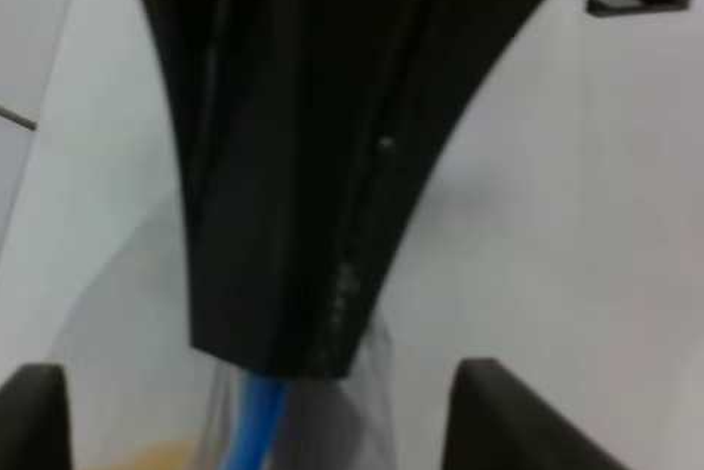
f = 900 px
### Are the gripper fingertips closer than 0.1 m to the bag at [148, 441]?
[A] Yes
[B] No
[B]

